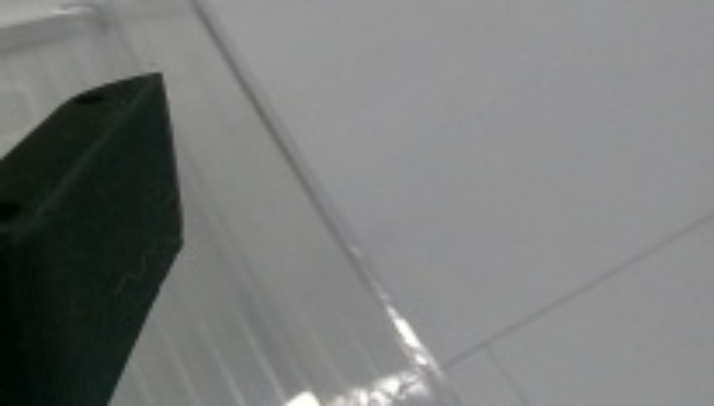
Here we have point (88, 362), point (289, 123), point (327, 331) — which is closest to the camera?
point (88, 362)

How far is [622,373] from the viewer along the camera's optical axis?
22.7 centimetres

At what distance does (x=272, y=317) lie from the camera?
8.68 inches

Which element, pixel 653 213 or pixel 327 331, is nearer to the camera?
pixel 327 331

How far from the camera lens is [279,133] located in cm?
25.5

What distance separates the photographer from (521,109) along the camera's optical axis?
0.934 feet

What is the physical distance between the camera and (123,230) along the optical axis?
9.1 centimetres

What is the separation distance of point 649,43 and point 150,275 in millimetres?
282

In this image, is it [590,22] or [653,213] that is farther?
[590,22]

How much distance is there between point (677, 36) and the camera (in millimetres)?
326

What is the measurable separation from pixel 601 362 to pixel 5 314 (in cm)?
19.2

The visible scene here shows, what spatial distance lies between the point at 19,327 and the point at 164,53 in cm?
21.4

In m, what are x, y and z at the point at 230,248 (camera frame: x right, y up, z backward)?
(-0.038, -0.014, -0.232)

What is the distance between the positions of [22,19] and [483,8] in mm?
178

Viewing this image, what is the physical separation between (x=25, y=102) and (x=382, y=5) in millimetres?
140

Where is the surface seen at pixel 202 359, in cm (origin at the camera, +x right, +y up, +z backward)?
(-4.2, -4.3, -21.1)

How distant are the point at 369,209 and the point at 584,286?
75 millimetres

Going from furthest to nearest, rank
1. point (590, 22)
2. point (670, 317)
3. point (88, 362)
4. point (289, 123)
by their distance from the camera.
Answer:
point (590, 22) → point (289, 123) → point (670, 317) → point (88, 362)

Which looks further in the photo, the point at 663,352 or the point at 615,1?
the point at 615,1

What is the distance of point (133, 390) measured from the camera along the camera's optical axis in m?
0.203

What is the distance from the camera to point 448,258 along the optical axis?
24.2 centimetres

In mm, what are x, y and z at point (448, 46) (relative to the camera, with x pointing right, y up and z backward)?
(37, 63, -299)

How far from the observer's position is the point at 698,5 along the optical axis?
0.342 meters
